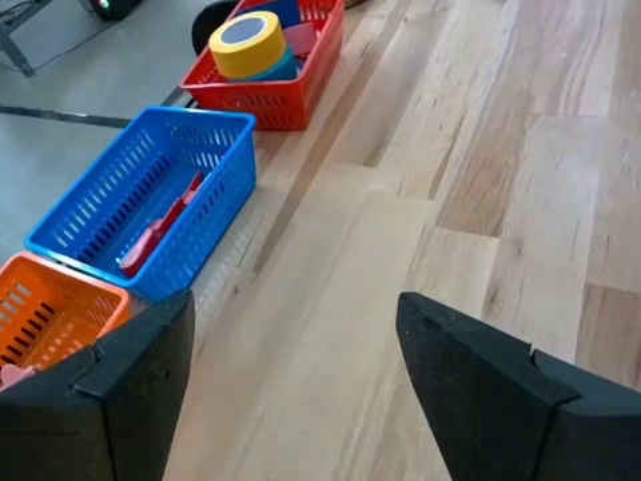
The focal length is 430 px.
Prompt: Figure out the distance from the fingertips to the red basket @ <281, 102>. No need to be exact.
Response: Distance is 11 inches.

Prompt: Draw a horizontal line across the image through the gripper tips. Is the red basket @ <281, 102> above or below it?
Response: In the image, the red basket @ <281, 102> is above the gripper tips.

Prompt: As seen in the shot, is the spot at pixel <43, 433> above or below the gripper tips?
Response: The spot at pixel <43, 433> appears below the gripper tips in the shot.

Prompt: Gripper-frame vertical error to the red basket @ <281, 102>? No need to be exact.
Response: The TCP, moving up or down in the tool frame to center on the red basket @ <281, 102>, needs to go 2 inches up.

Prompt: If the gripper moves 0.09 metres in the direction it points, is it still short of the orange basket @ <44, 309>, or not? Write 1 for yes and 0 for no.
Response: 1

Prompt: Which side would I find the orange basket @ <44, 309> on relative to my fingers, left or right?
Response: Going by the photo, left.

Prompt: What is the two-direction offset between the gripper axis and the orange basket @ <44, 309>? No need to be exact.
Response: It's 7 inches to the left and 4 inches down.

